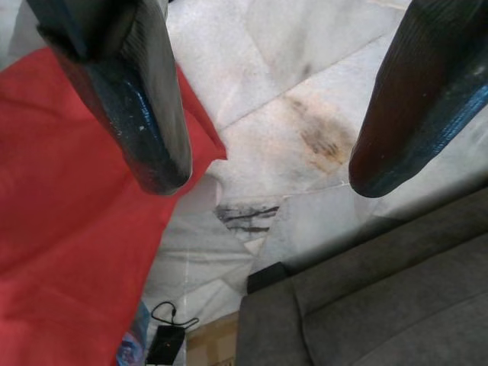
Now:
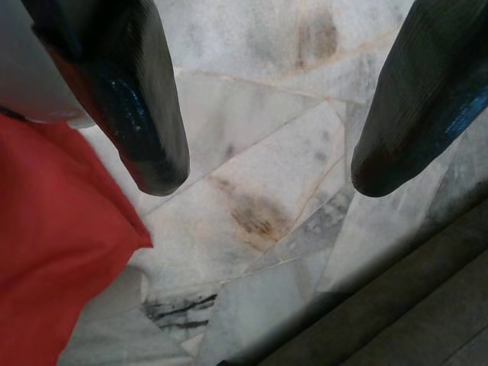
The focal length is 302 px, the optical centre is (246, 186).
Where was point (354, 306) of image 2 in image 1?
[408, 232]
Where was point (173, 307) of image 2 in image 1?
[240, 213]
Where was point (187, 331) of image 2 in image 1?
[250, 234]
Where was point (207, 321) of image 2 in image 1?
[268, 228]
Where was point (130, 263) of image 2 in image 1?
[207, 171]
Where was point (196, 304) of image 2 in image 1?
[260, 213]
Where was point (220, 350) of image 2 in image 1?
[277, 253]
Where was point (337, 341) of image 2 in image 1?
[386, 260]
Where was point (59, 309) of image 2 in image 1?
[161, 202]
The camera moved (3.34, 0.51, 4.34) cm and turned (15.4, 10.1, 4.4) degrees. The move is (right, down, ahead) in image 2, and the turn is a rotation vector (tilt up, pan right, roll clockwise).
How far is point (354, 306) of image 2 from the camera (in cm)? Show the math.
Match in image 1: (408, 232)
Lens distortion: small
With the camera's turn undone = (408, 232) rotated by (-15.4, -10.1, -4.4) degrees = (359, 303)
Parallax in x = 359 - 354 = 5 px, too small to triangulate
Depth by eye ~ 77.2 cm
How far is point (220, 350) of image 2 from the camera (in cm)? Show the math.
Match in image 1: (277, 253)
Lens distortion: small
With the camera's turn undone = (277, 253) rotated by (-15.4, -10.1, -4.4) degrees = (233, 345)
Parallax in x = 233 - 220 = 13 px
Pixels from centre = 233 - 246 = -13 px
Depth = (focal length * move right - pixels from centre * move ahead) / parallax = (302 * 3.34 - (-13) * 4.34) / 13 = (1008.68 - (-56.42)) / 13 = 1065.1 / 13 = 81.9 cm
